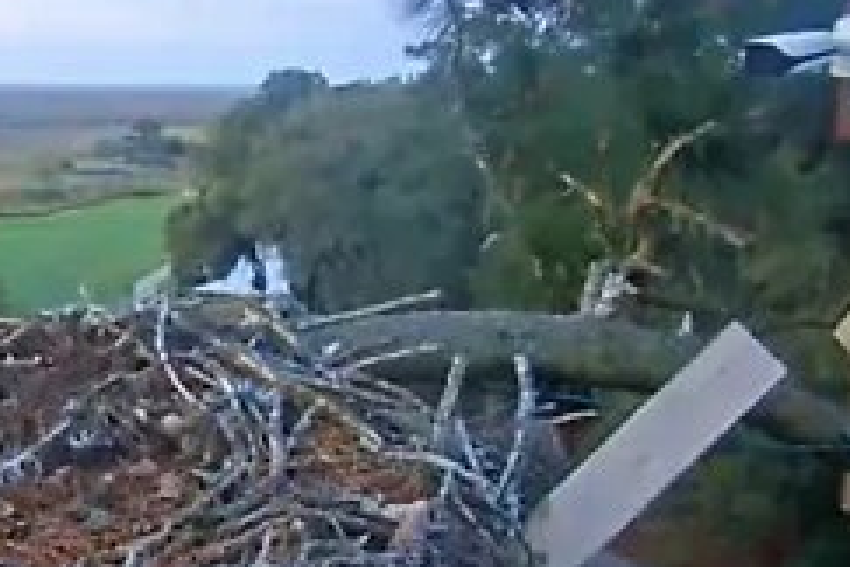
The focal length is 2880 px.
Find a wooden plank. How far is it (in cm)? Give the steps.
Pixel: (648, 453)
Endpoints: (540, 558), (760, 344)
Size in the image = sqrt((760 - 540)^2 + (558 - 344)^2) = 307 px
Actual size ≈ 38.3 cm
Distance from the camera = focal length * actual size / size in the image = 2880 * 38.3 / 307 = 359.3 cm
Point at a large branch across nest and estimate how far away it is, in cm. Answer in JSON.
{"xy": [599, 369], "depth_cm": 385.6}
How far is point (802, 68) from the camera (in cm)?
341.0
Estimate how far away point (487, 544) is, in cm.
361.2
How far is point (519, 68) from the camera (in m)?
3.52
